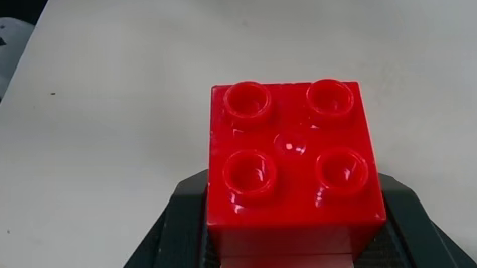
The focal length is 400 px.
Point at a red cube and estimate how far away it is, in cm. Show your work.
Location: (295, 191)
Edges: (209, 177), (377, 177)
Size in the image = 377 - 209 = 168 px
Real size ≈ 3.0 cm
Distance from the camera = focal length * real size / size in the image = 400 * 3.0 / 168 = 7.1 cm
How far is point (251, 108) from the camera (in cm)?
8.1
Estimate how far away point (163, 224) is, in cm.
7.1
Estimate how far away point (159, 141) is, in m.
0.121
